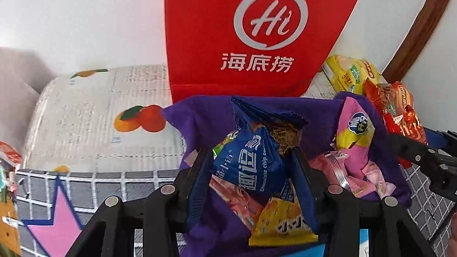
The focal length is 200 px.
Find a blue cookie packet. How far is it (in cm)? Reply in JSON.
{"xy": [249, 160], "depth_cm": 10.4}
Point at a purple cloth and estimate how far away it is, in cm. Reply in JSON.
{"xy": [217, 242], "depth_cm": 15.5}
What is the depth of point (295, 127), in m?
0.12
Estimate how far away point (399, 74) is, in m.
0.56
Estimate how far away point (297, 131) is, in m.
0.12
